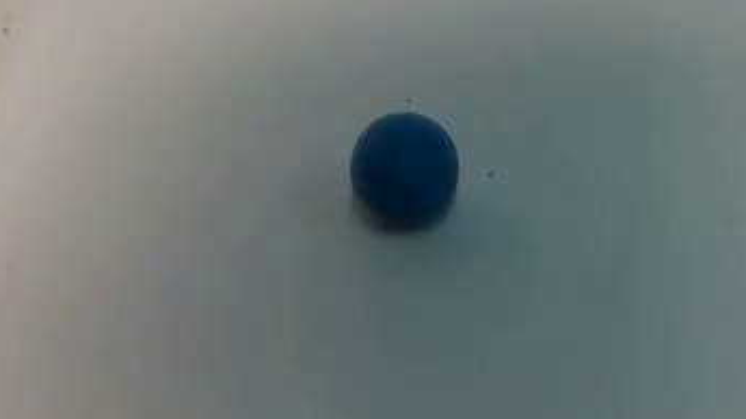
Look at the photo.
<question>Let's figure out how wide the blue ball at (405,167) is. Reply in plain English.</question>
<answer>It's about 41 mm across.</answer>
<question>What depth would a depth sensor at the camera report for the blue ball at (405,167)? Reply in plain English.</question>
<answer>Depth: 500 mm.</answer>
